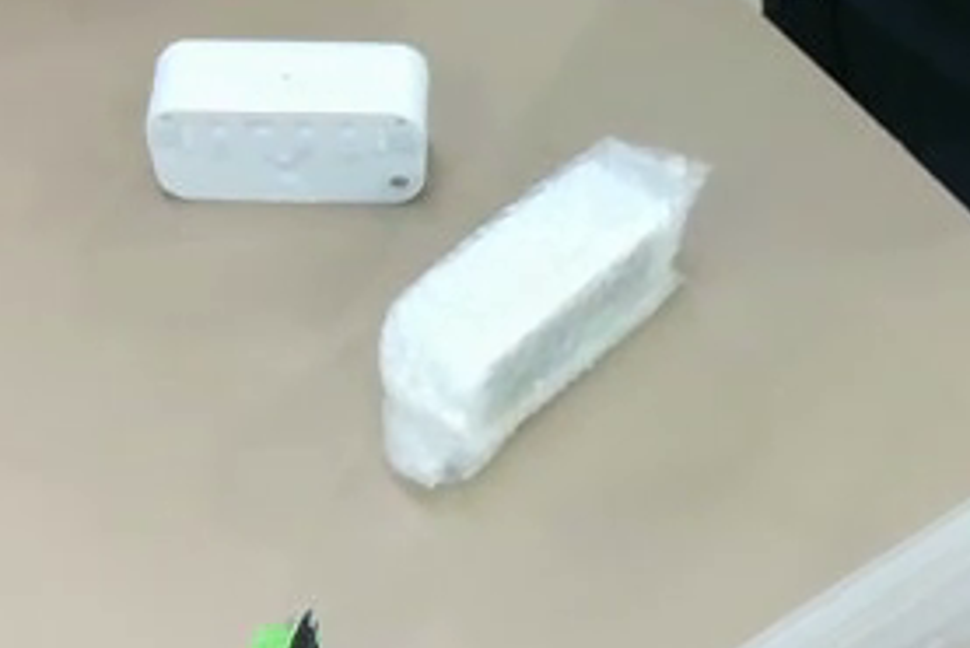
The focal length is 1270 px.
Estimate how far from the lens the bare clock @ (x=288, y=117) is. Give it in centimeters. 57.9 centimeters
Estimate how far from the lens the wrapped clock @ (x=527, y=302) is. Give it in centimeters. 51.4 centimeters
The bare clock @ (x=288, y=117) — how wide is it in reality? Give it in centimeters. 7.9 centimeters
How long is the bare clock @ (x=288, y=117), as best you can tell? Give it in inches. 5.2 inches
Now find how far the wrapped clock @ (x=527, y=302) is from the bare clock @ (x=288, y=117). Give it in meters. 0.158 meters
